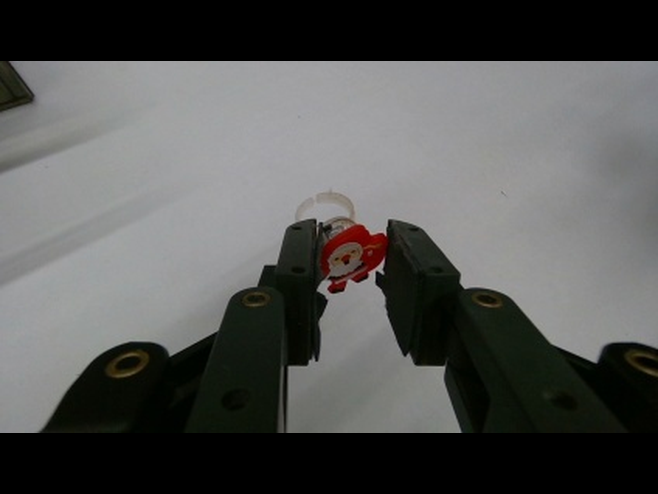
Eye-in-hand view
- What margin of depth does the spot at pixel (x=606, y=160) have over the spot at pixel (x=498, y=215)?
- Approx. 3.7 centimetres.
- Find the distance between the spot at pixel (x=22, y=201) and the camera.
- Approx. 17.6 centimetres.
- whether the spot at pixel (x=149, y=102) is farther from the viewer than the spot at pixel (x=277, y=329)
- Yes.
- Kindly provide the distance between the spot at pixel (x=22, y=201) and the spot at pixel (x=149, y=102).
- Approx. 9.6 centimetres.
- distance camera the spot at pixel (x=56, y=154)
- Approx. 19.3 centimetres.
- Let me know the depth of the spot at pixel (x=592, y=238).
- Approx. 20.8 centimetres.
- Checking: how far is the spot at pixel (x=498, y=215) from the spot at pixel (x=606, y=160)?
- Approx. 11.3 centimetres.
